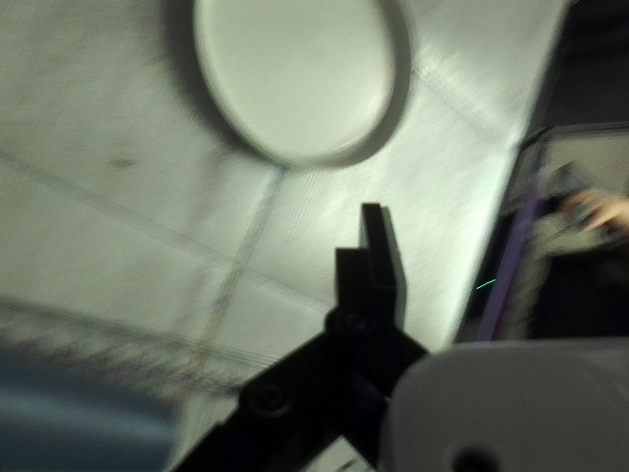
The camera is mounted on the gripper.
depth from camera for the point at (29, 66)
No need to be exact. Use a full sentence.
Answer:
The z-distance from the camera to the point at (29, 66) is 0.41 metres.
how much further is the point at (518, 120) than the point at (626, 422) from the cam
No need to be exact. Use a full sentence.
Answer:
The front-to-back separation from the point at (626, 422) back to the point at (518, 120) is 0.66 metres.
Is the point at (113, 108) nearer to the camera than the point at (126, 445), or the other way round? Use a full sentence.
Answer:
Looking at the point at (126, 445) and the point at (113, 108), what sits nearer the lens is the point at (126, 445).
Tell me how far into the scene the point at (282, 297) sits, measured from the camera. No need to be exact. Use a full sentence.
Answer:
The point at (282, 297) has a depth from the camera of 0.54 metres.
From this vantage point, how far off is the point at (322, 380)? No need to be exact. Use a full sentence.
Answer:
The z-distance from the camera to the point at (322, 380) is 0.10 metres.
